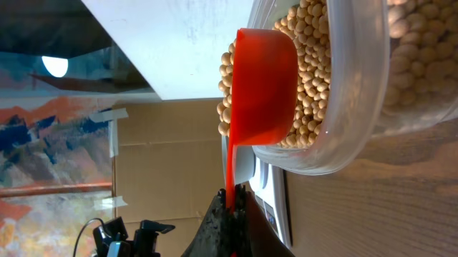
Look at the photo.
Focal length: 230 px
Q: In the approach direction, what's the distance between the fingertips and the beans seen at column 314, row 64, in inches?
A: roughly 3.7in
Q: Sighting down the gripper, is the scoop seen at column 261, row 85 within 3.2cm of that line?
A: nope
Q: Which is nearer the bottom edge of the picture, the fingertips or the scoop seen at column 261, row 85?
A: the fingertips
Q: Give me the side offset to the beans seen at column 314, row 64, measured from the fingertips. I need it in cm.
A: 6.0cm to the right
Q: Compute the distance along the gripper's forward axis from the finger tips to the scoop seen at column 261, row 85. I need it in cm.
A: roughly 2.6cm
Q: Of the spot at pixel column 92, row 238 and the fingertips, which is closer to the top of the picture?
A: the fingertips
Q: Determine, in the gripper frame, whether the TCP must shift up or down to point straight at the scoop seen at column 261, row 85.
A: up
